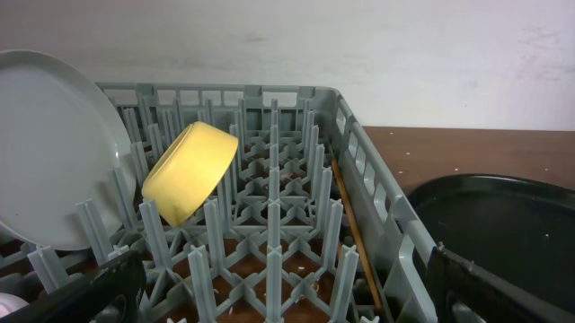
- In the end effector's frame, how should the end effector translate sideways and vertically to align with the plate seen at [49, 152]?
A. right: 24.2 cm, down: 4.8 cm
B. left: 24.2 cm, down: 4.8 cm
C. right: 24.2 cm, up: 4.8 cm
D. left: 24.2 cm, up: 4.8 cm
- B
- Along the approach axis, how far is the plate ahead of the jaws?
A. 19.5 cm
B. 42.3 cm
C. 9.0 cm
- A
